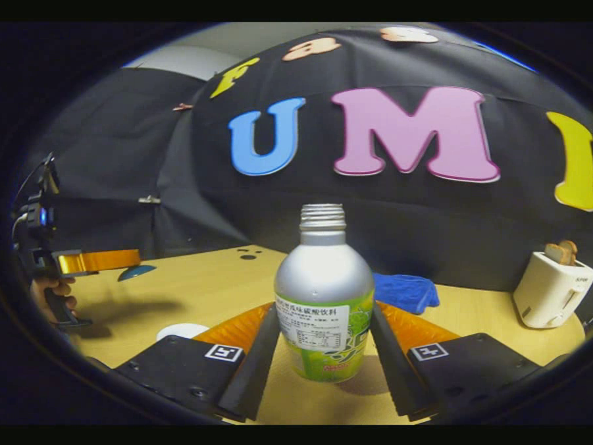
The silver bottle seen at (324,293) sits 10 cm from the camera.
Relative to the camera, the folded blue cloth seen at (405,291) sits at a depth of 36 cm.
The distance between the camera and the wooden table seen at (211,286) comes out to 40 cm.
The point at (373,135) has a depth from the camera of 38 cm.
